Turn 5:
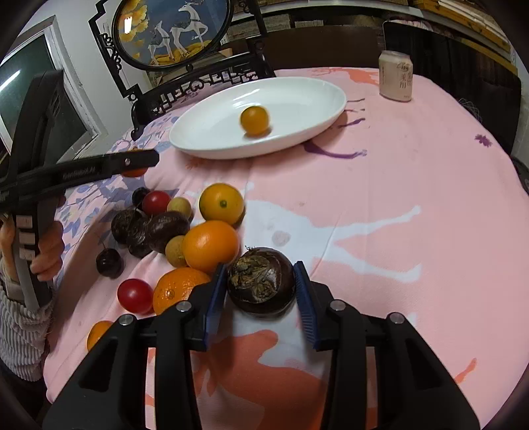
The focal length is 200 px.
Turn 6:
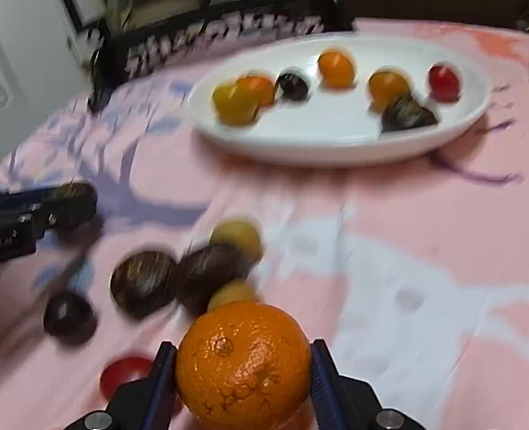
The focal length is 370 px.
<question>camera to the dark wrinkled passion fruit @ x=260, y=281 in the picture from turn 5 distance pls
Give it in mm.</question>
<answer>106</answer>
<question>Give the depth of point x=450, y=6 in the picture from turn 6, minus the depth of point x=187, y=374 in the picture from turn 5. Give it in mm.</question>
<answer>837</answer>
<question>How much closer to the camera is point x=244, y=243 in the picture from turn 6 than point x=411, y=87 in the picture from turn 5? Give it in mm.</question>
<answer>46</answer>
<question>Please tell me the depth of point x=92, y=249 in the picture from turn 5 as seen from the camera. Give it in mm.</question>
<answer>199</answer>
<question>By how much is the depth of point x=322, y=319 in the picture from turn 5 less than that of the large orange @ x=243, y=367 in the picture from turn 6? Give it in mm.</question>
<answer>29</answer>
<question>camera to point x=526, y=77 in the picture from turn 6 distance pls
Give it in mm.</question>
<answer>320</answer>
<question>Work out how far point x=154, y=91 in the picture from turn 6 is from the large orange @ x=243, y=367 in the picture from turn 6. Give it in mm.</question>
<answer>442</answer>
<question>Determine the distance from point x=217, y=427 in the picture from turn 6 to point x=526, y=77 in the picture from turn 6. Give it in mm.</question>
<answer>446</answer>
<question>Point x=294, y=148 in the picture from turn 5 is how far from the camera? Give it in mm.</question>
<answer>216</answer>
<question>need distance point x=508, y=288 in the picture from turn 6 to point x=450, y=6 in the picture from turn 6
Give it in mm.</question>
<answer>1097</answer>
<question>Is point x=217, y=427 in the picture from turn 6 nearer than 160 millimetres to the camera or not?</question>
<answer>yes</answer>
